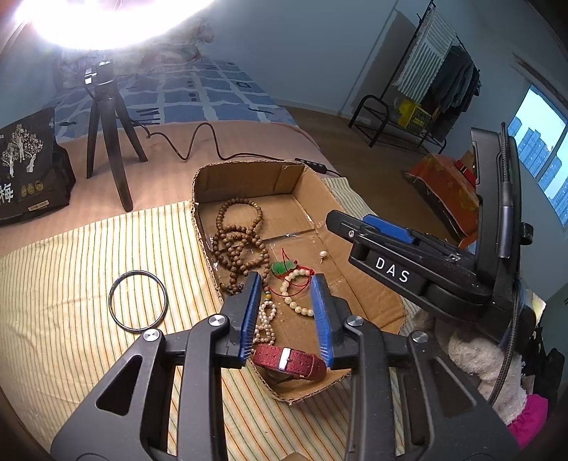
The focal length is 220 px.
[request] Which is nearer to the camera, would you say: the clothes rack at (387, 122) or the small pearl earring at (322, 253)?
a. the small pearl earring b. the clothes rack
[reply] a
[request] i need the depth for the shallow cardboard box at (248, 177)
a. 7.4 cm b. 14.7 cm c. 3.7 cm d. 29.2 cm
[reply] d
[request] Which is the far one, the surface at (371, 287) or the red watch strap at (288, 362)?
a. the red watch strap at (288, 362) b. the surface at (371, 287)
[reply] b
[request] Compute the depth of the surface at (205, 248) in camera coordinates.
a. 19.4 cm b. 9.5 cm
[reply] a
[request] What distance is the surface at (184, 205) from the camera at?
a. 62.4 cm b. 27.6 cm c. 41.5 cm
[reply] b
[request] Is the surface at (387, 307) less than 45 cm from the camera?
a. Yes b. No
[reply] a
